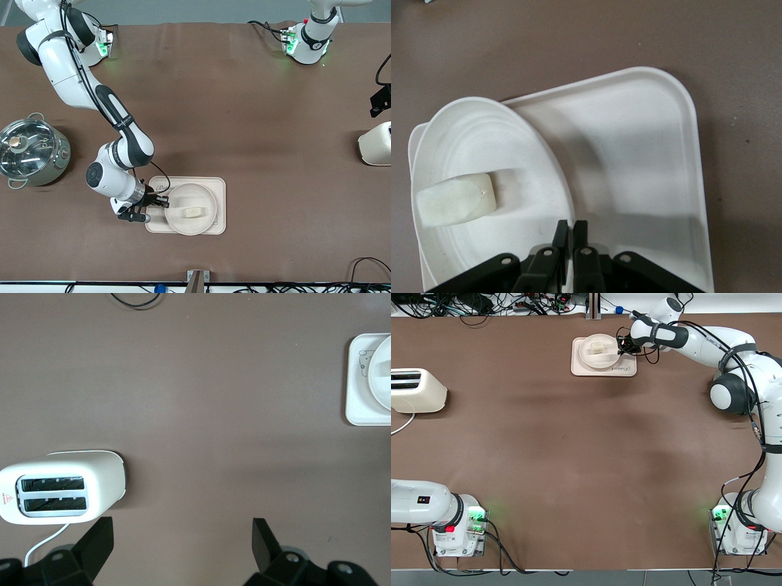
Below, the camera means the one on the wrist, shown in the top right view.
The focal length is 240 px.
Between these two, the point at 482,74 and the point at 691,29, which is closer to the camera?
the point at 691,29

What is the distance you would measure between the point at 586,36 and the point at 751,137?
12.4 cm

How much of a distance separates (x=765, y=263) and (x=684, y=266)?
0.042 metres

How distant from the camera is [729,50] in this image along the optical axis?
13.0cm

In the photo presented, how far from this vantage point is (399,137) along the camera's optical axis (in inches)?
11.98

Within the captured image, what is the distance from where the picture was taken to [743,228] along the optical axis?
0.132 meters

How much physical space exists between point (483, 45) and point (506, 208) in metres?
0.152

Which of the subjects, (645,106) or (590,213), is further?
(590,213)

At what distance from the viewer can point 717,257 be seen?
0.139m

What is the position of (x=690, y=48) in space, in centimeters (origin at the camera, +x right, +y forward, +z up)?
(6.1, 13.9, 5.8)

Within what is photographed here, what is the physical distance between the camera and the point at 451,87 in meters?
0.248

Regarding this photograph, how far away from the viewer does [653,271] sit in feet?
0.325

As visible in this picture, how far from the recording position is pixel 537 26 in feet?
0.624

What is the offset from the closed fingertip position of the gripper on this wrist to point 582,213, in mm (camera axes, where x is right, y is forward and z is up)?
(7, 14, 10)

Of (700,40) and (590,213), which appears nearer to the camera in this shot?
(700,40)

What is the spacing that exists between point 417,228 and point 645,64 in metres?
0.264

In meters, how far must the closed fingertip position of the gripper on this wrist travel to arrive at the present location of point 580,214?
0.018

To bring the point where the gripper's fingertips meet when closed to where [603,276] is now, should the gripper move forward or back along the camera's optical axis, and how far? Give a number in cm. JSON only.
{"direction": "back", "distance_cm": 7.1}

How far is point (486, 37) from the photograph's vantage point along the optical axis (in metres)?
0.219

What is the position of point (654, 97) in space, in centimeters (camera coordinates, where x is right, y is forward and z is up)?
(4.1, 14.7, 3.1)

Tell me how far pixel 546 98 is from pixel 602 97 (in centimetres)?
4.9

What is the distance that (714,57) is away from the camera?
5.26 inches

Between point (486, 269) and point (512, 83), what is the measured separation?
0.152 meters

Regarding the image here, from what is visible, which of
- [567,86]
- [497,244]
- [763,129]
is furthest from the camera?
[497,244]

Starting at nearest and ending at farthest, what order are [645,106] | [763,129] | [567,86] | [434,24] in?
[763,129] < [645,106] < [567,86] < [434,24]

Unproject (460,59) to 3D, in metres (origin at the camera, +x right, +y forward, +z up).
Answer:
(-0.130, 0.238, 0.089)

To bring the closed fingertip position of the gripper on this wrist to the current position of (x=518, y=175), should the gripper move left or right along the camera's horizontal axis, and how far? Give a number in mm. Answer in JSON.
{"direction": "left", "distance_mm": 47}
